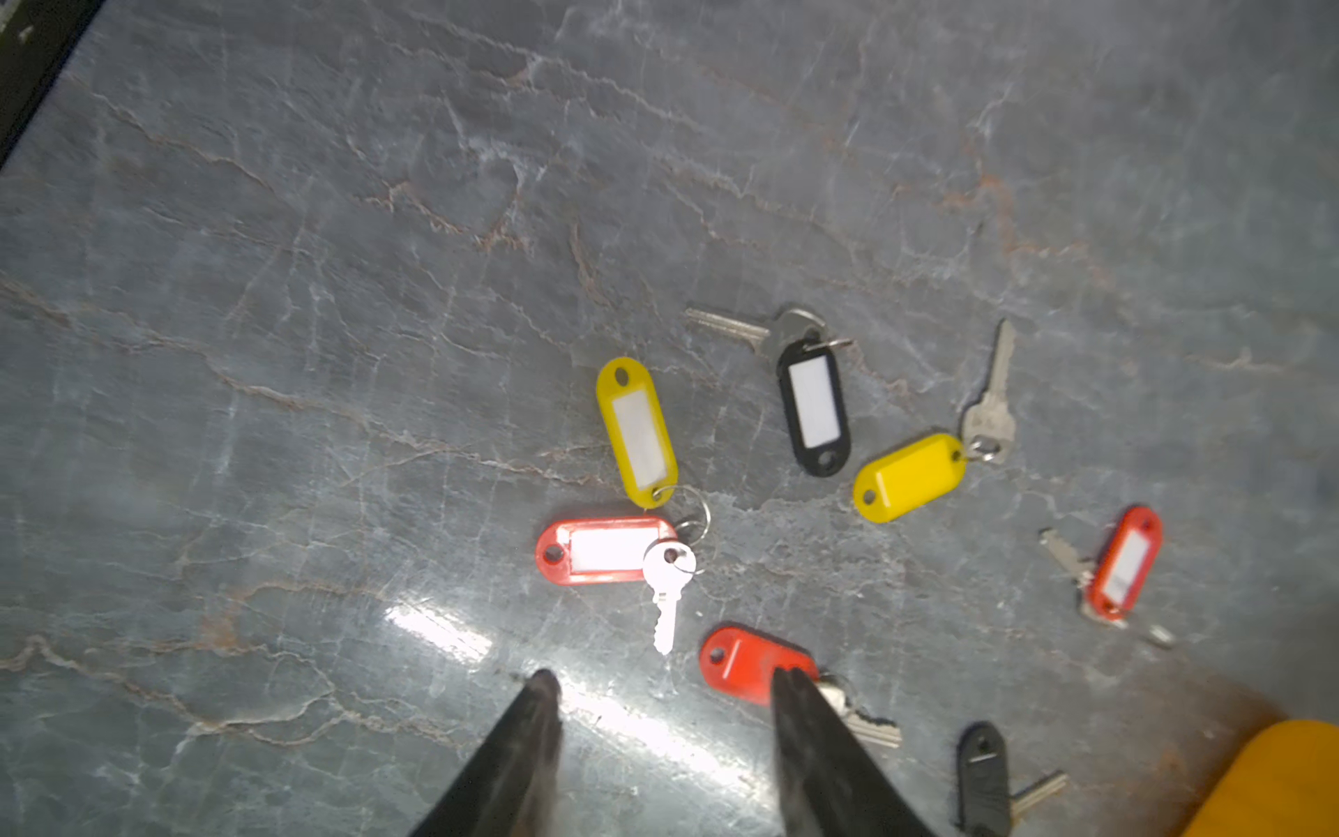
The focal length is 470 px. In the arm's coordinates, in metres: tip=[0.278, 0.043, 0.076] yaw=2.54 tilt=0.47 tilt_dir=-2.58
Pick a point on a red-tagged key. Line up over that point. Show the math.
Red-tagged key: pixel (593, 550)
Spot straight below the gripper: (626, 568)
Offset right in the picture ≈ -0.010 m
Offset up in the picture ≈ 0.006 m
Picture right, in the arm's axes = (cos(yaw), sin(yaw)) = (cos(2.54), sin(2.54)) = (-0.824, 0.566)
Picture up, in the arm's axes = (-sin(yaw), cos(yaw)) = (-0.566, -0.824)
Move = offset right * picture right + offset up * picture up = -0.010 * (-0.824, 0.566) + 0.006 * (-0.566, -0.824) = (0.005, -0.011) m
New position = tip + move = (0.278, 0.043) + (0.005, -0.011) = (0.283, 0.032) m
Distance to move = sqrt(0.005^2 + (-0.011)^2) = 0.012 m
Lined up before moving (within 0.02 m)? 0.012 < 0.02, so yes
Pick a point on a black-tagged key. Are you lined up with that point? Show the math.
Black-tagged key: pixel (806, 367)
Spot straight below the gripper: (626, 568)
Offset right in the picture ≈ 0.066 m
Offset up in the picture ≈ 0.066 m
Picture right, in the arm's axes = (cos(yaw), sin(yaw)) = (cos(2.54), sin(2.54)) = (-0.824, 0.566)
Picture up, in the arm's axes = (-sin(yaw), cos(yaw)) = (-0.566, -0.824)
Move = offset right * picture right + offset up * picture up = 0.066 * (-0.824, 0.566) + 0.066 * (-0.566, -0.824) = (-0.092, -0.017) m
New position = tip + move = (0.278, 0.043) + (-0.092, -0.017) = (0.186, 0.026) m
Distance to move = sqrt((-0.092)^2 + (-0.017)^2) = 0.094 m
Lined up (within 0.02 m)? 0.094 >= 0.02, so no
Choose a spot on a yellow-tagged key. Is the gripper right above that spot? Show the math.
Yellow-tagged key: pixel (918, 472)
Spot straight below the gripper: (626, 568)
Offset right in the picture ≈ 0.113 m
Offset up in the picture ≈ 0.029 m
Picture right, in the arm's axes = (cos(yaw), sin(yaw)) = (cos(2.54), sin(2.54)) = (-0.824, 0.566)
Picture up, in the arm's axes = (-sin(yaw), cos(yaw)) = (-0.566, -0.824)
Move = offset right * picture right + offset up * picture up = 0.113 * (-0.824, 0.566) + 0.029 * (-0.566, -0.824) = (-0.110, 0.040) m
New position = tip + move = (0.278, 0.043) + (-0.110, 0.040) = (0.168, 0.083) m
Distance to move = sqrt((-0.110)^2 + 0.040^2) = 0.117 m
Lined up (within 0.02 m)? 0.117 >= 0.02, so no
